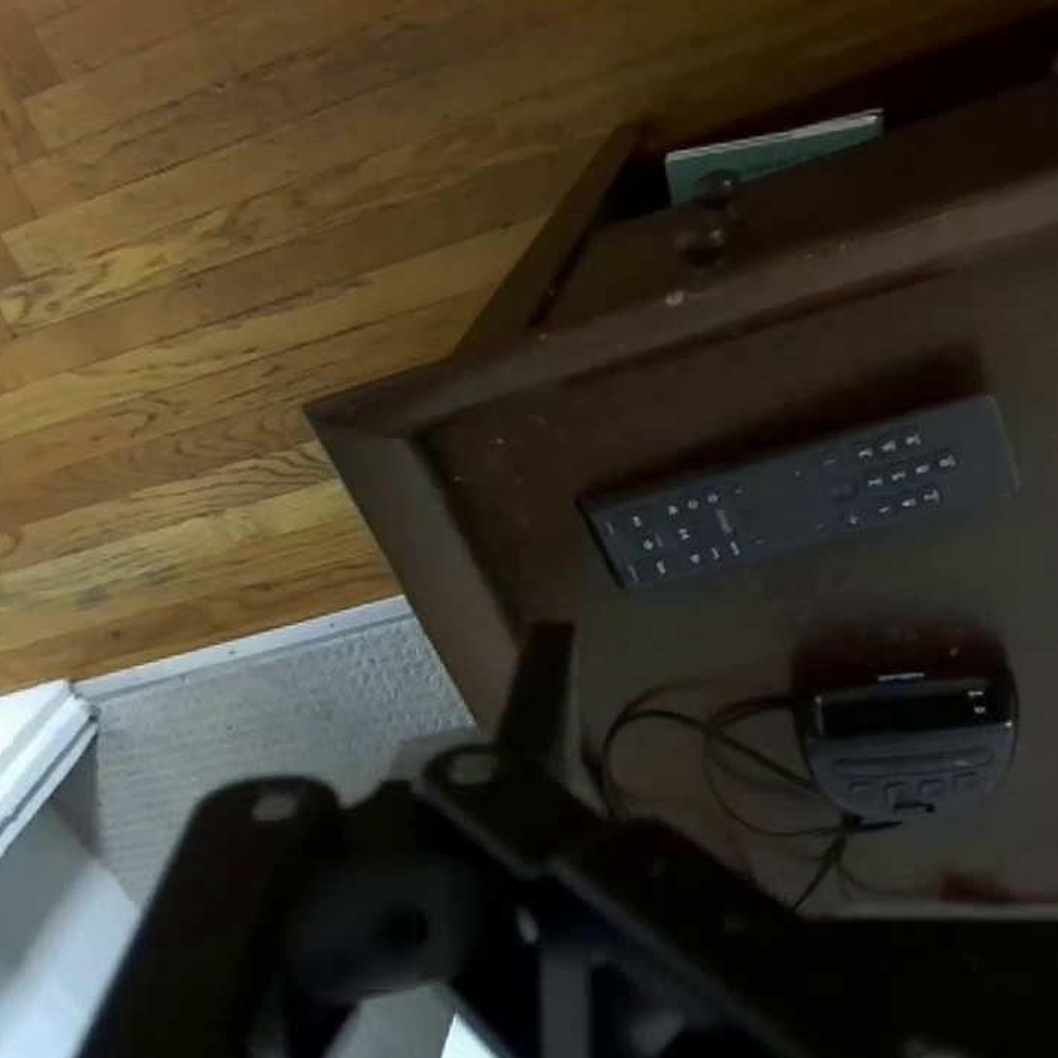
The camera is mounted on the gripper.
What's the camera depth reading for the longer black plastic remote near 907,468? Tell me briefly.
That's 43.3 cm.

Please estimate the real-world length of the longer black plastic remote near 907,468, taking its longest visible dimension. Tell me briefly.
I make the longer black plastic remote near 907,468 about 17.1 cm.

